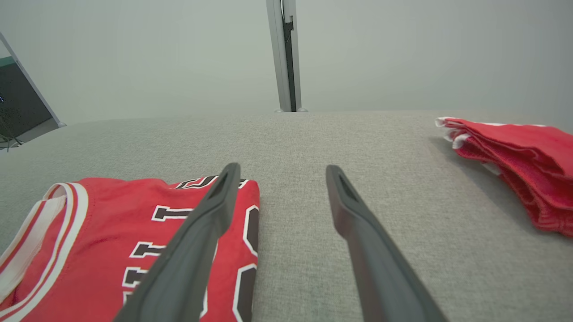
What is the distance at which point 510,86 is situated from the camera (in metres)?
0.567

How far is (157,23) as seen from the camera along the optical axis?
638mm

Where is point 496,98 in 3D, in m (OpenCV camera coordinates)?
(0.591, -0.164, 0.592)

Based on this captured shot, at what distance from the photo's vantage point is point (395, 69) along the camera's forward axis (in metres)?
0.605

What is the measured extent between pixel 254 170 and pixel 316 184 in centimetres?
7.6

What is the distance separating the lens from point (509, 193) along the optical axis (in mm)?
196

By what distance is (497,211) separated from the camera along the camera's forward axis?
0.595ft

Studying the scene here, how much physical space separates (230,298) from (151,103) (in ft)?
2.817

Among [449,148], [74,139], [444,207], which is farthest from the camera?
[74,139]

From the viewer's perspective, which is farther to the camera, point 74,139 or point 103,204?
point 74,139

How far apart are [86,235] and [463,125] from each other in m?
0.365

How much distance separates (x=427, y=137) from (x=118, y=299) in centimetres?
35.3

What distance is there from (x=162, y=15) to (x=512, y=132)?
81.6 cm

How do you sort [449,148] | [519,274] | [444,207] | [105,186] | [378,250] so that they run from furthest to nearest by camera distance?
[449,148] > [105,186] > [444,207] > [519,274] > [378,250]

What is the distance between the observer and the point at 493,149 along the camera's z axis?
0.625 ft

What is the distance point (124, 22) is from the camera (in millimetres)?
650

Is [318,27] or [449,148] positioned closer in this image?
[449,148]

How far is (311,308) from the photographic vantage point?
14.0cm

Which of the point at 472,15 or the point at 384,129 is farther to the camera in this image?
the point at 472,15

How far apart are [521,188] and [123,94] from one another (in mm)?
1045

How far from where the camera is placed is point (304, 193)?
21.9 cm

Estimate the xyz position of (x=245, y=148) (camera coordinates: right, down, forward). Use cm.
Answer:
(-5.5, -1.3, 30.6)

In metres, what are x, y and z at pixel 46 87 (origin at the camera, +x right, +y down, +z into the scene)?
(-0.967, -0.279, 0.837)
